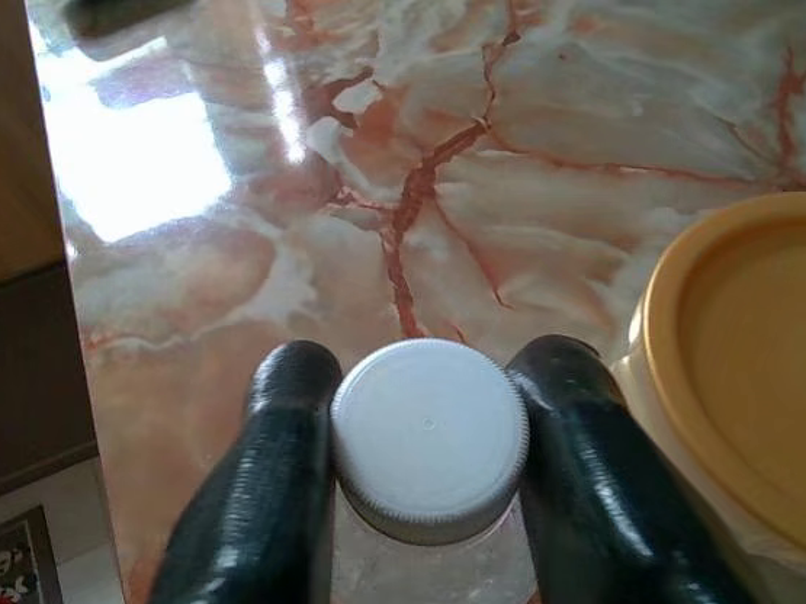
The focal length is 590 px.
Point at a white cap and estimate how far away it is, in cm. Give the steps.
Position in the image: (429, 420)
Endpoints: (429, 340), (429, 543)
Size in pixels = 543 - 340 = 203 px
True size ≈ 3.1 cm
Depth = focal length × true size / size in pixels = 590 × 3.1 / 203 = 9.0 cm
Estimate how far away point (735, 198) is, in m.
0.285
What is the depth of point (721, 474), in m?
0.156
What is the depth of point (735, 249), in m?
0.201
